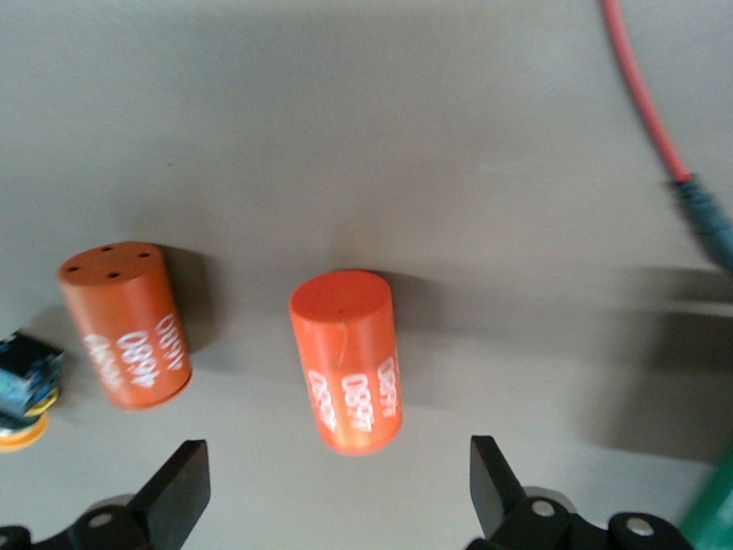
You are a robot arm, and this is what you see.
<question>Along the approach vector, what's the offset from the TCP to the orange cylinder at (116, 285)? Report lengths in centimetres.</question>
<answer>4.2 cm</answer>
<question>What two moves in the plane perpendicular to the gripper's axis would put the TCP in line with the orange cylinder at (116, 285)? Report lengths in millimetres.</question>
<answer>left by 106 mm and up by 56 mm</answer>
